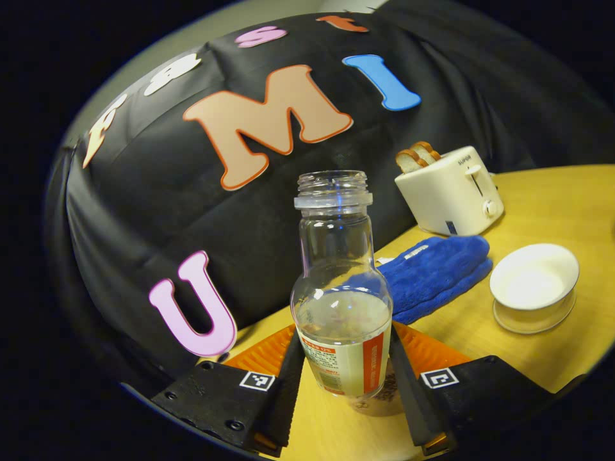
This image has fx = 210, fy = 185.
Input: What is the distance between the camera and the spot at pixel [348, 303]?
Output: Looks like 3.5 in.
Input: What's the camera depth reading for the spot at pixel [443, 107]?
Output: Somewhere near 16.8 in.
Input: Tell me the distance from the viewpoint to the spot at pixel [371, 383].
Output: The spot at pixel [371, 383] sits about 3.8 in away.
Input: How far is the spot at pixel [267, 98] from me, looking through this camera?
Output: The depth is 16.9 in.
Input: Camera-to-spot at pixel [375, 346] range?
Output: 3.4 in or so.
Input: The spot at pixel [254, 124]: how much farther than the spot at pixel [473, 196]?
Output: by 7.6 in
